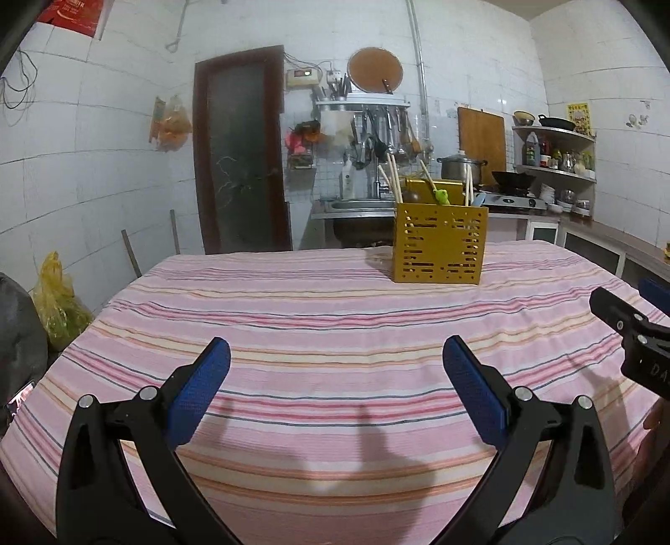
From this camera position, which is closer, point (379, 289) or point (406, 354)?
point (406, 354)

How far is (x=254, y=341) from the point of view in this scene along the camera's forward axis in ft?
0.90

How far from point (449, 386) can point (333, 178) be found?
1561 mm

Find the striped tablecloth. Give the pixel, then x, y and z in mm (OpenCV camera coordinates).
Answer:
[292,335], at (-48, 78, 287)

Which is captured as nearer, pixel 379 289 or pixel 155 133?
pixel 379 289

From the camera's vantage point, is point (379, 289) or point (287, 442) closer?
point (287, 442)

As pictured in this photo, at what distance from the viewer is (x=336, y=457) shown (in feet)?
0.47

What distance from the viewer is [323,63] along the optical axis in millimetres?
1311

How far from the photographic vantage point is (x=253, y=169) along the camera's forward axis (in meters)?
1.58

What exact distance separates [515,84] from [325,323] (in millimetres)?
2449

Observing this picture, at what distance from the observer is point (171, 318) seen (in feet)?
1.00

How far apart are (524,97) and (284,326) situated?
8.209 ft

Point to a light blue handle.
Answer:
[480, 196]

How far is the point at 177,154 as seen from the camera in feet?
4.83

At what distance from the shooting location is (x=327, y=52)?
128.3cm

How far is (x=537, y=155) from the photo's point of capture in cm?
138.0

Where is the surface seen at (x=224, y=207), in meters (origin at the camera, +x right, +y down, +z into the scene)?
(-0.771, -0.416, 1.657)

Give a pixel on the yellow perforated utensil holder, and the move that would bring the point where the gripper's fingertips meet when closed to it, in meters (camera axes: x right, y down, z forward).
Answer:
[439,243], offset (0.165, -0.072, 0.253)

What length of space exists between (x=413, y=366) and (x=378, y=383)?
41 millimetres

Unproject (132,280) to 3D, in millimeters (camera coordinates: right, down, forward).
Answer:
(-1152, 76, 1145)
